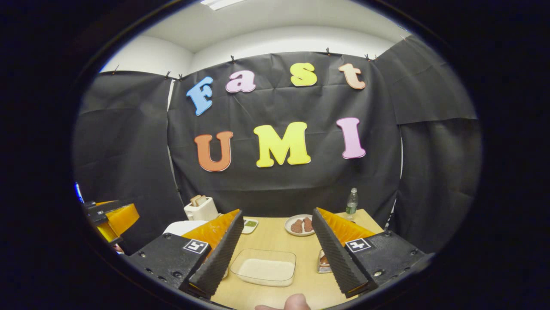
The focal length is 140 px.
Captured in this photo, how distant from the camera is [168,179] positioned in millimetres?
780

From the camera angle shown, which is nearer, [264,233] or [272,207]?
[264,233]

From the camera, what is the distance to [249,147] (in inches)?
35.57

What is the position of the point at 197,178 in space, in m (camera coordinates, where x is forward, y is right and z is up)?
(0.915, -0.591, -0.170)

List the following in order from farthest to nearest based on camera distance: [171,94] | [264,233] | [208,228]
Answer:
1. [171,94]
2. [264,233]
3. [208,228]

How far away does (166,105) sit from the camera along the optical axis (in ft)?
2.54

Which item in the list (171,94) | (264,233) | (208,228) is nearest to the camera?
(208,228)

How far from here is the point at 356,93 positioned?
0.82 metres

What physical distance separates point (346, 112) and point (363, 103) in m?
0.18

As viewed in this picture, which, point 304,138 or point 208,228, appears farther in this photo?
point 304,138

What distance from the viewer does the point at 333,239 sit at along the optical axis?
0.08 m

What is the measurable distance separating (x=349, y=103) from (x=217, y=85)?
1023 millimetres

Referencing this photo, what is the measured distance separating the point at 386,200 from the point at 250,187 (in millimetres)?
1063

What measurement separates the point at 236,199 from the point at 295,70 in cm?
119.0

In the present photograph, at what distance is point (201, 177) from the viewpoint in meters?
0.92

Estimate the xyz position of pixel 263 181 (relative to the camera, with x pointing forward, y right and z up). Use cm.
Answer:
(89.6, -8.2, -17.7)

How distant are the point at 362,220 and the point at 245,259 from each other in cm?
63.7

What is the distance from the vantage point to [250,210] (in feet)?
2.96

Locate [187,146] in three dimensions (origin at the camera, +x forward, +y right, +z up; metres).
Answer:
(0.886, -0.665, 0.099)

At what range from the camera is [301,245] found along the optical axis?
1.668ft

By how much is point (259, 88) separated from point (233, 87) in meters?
0.21

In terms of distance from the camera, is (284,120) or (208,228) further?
(284,120)

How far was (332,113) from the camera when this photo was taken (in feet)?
2.80
